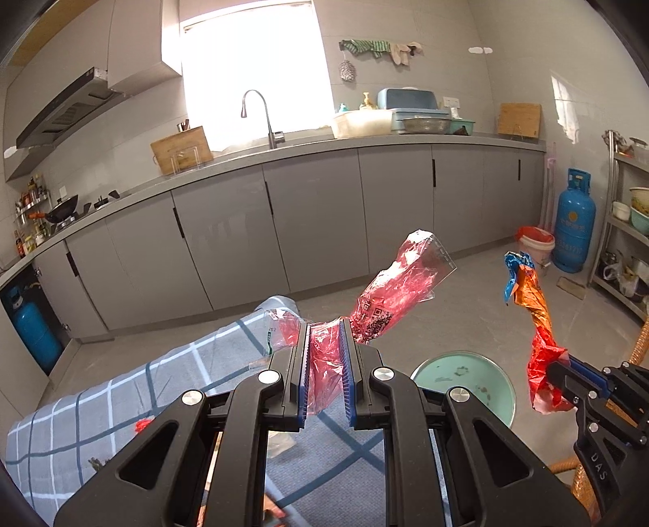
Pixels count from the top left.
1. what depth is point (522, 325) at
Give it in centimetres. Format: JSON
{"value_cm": 86.6}
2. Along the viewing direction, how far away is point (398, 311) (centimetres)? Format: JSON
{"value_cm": 13.0}
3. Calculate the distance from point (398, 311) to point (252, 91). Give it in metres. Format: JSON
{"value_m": 1.441}
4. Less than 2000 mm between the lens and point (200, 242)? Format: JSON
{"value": true}
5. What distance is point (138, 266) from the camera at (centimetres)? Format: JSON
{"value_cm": 102.5}
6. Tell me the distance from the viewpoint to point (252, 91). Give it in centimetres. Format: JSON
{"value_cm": 109.4}
